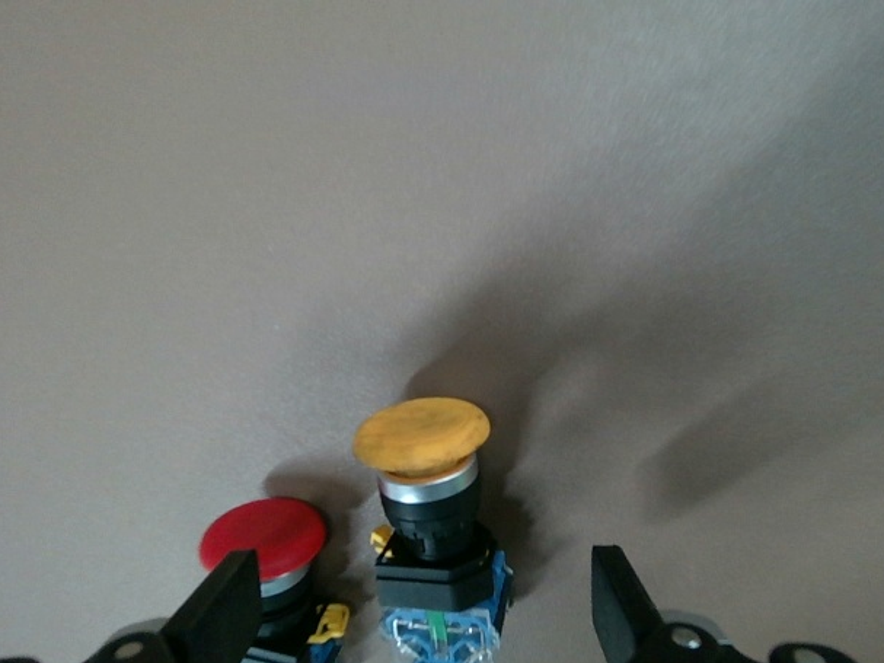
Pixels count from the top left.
How far forward, along the gripper's axis, is the red-capped button from the tips of the jaws? Reply in plain English. -> In the gripper's forward direction, the gap from the tips to the red-capped button measures 2.5 cm.
left or right for the red-capped button
Reply in plain English. -> To bring the tool in line with the red-capped button, nudge it left.
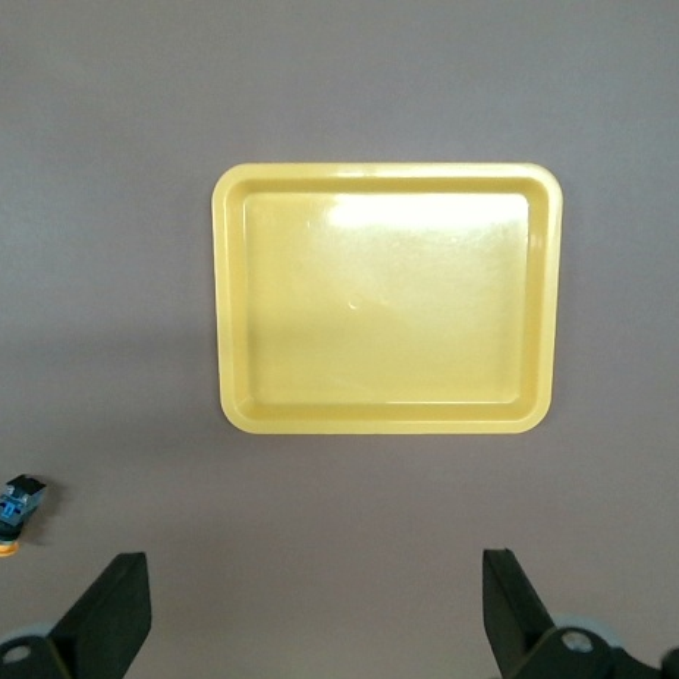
How far forward, along the gripper's axis, is the yellow tray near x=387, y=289 from the tips of the jaws? Reply in plain English. -> In the gripper's forward direction, the gap from the tips to the yellow tray measures 42.5 cm.
left or right for the yellow tray
Reply in plain English. -> To bring the tool in line with the yellow tray, nudge it right.
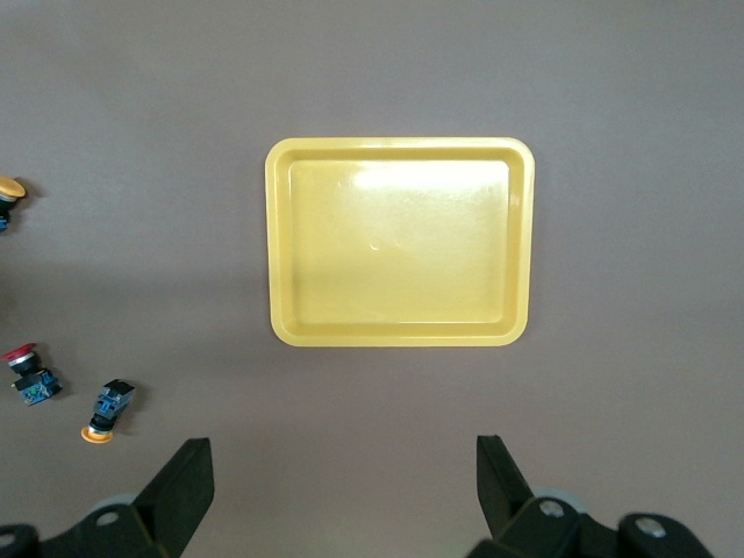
How far forward, along the gripper's axis, is the yellow tray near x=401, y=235 from the tips of the jaws? Reply in plain English. -> In the gripper's forward direction, the gap from the tips to the yellow tray measures 43.9 cm.
left or right for the yellow tray
Reply in plain English. -> To bring the tool in line with the yellow tray, nudge it right.
